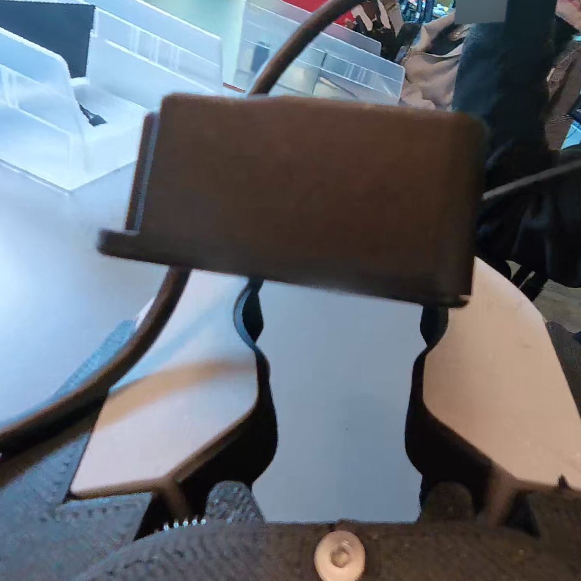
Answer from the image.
What's the camera's distance to pixel (351,290)?
=> 60 millimeters
Does pixel (528,340) lie farther from the camera than pixel (56,301)?
=> nope
What depth does the camera see pixel (178,397) at?
=> 78 millimeters
Say the depth of pixel (514,115).
=> 368 millimeters
From the camera's point of view, is pixel (251,71) or pixel (2,437) farther away?
=> pixel (251,71)
Calculate the distance from pixel (178,397) to pixel (528,340).
=> 68 millimeters
